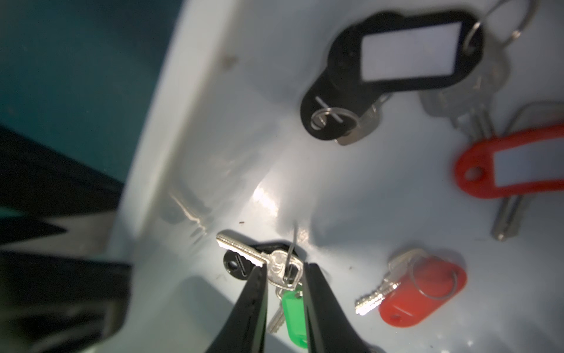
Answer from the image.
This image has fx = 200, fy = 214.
From the surface at column 399, row 131 to the surface at column 335, row 315 it is 0.069 m.
From the green tag located at column 294, row 311 to the silver key located at column 243, row 249 it is 0.045 m.
From the surface at column 488, row 197 to the small black tag located at column 235, row 266 it is 0.125 m.
